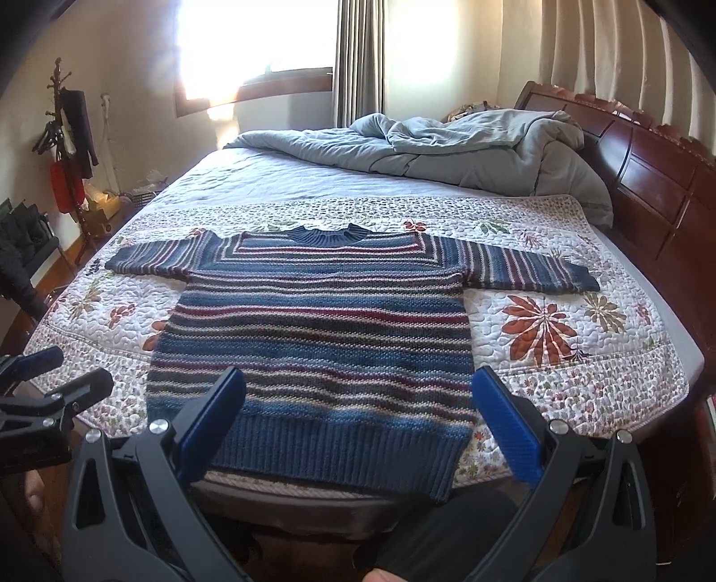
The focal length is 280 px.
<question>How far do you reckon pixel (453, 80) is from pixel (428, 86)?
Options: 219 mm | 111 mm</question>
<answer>219 mm</answer>
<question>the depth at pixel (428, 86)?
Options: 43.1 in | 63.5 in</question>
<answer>63.5 in</answer>
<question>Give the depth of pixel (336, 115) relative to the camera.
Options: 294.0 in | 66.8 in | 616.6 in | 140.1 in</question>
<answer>66.8 in</answer>
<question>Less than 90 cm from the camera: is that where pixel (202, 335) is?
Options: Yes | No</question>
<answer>Yes</answer>
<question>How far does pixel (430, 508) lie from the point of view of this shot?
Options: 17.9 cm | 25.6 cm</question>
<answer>25.6 cm</answer>
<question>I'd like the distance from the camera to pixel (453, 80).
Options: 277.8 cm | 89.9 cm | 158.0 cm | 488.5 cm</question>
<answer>158.0 cm</answer>
